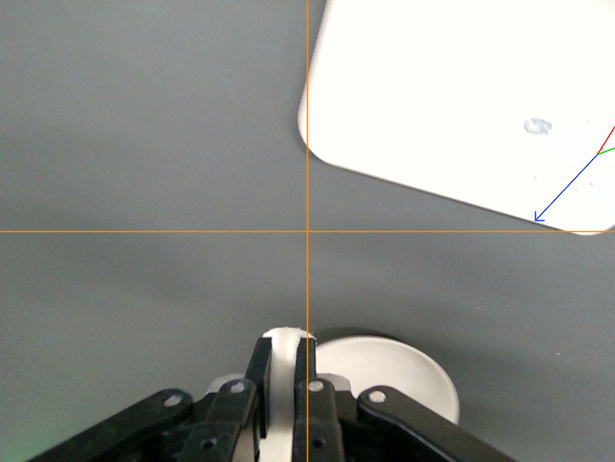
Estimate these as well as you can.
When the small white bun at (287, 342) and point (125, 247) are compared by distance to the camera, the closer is the small white bun at (287, 342).
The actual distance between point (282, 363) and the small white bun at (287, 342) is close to 1.0 centimetres.
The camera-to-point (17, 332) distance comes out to 39.7 centimetres.
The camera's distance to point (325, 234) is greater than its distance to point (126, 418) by 25.2 centimetres.
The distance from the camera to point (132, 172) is 34.2 centimetres.
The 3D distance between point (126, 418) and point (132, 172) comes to 28.4 centimetres.
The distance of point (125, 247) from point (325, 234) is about 19.8 centimetres.
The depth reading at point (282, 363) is 14.1 centimetres.
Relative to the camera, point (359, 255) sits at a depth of 36.2 centimetres.
